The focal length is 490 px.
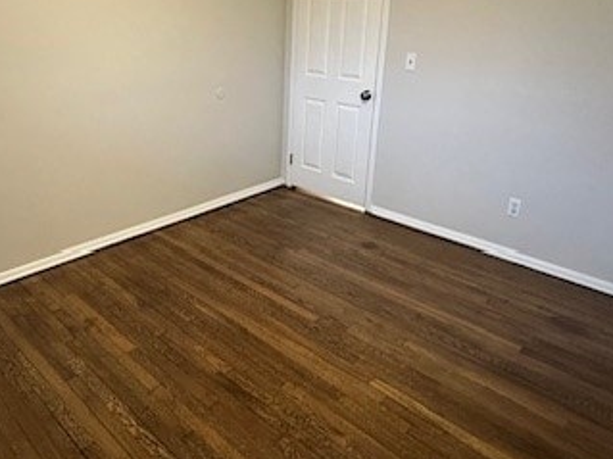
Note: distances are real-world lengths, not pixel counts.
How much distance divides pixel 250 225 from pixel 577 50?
7.48ft

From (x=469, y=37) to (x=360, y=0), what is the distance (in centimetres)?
85

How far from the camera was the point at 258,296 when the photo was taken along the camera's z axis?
2767 mm

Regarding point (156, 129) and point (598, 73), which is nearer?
point (598, 73)

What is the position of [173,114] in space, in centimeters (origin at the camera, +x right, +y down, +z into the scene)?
(-95, -83, 331)

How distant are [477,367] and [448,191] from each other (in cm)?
143

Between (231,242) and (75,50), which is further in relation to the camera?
(231,242)

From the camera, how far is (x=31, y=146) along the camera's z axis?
2.61 metres

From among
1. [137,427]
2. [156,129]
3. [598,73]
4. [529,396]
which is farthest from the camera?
[156,129]

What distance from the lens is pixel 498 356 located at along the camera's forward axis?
248 cm

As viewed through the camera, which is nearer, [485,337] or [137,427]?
[137,427]

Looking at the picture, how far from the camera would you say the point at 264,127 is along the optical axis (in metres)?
4.08

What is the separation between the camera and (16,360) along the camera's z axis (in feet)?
7.07

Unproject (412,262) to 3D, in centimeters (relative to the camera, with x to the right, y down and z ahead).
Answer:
(65, 18, 326)

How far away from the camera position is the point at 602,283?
10.1 feet

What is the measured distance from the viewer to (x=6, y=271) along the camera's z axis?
8.89ft

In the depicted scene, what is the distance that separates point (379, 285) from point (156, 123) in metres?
1.80

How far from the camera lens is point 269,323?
8.38 ft

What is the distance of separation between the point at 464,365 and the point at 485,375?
0.30ft

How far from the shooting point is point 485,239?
3.44m

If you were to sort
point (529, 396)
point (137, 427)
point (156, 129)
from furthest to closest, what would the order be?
point (156, 129) > point (529, 396) > point (137, 427)

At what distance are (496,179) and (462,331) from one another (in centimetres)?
113

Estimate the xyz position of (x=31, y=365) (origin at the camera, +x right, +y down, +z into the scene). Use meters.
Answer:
(-1.23, 0.59, 2.13)
